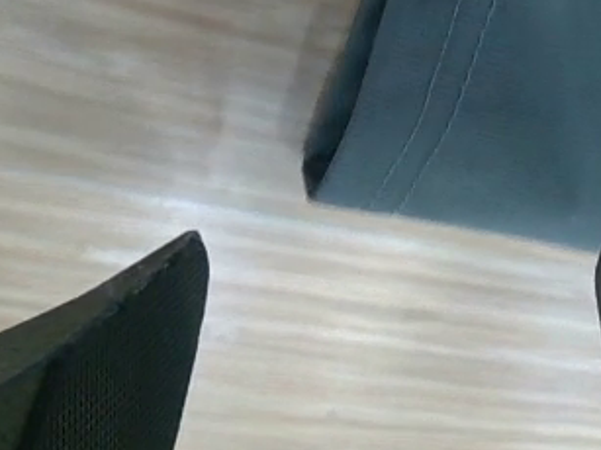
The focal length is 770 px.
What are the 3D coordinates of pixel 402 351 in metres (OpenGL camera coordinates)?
(0.028, -0.034, -0.212)

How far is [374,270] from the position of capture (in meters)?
0.190

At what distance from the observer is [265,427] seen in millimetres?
234

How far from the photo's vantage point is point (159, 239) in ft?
0.589

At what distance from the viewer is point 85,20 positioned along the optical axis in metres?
0.142

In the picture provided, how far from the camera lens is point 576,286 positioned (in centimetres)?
19.7

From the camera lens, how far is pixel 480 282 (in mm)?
194

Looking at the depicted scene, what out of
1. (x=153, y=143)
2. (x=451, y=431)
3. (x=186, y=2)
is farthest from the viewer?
(x=451, y=431)

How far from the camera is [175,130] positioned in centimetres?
15.9

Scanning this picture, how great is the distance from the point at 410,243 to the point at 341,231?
0.017 m

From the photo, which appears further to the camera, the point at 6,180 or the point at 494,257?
the point at 494,257

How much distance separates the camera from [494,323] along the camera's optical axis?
206 millimetres

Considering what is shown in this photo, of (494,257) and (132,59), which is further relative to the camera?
(494,257)

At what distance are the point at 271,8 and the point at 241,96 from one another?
20mm

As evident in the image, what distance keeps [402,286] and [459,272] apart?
0.015m

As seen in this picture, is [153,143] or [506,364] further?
[506,364]

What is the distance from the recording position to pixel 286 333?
0.205 meters

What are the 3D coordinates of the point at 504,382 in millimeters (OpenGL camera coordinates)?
(60, -47, -225)

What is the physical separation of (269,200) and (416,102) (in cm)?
4.0

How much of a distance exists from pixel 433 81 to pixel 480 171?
0.090 feet

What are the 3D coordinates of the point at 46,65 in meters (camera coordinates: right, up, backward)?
(-0.046, 0.030, -0.148)

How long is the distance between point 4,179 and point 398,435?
13.9 centimetres

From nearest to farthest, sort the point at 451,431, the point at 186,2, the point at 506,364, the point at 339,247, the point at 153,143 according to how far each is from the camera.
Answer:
1. the point at 186,2
2. the point at 153,143
3. the point at 339,247
4. the point at 506,364
5. the point at 451,431
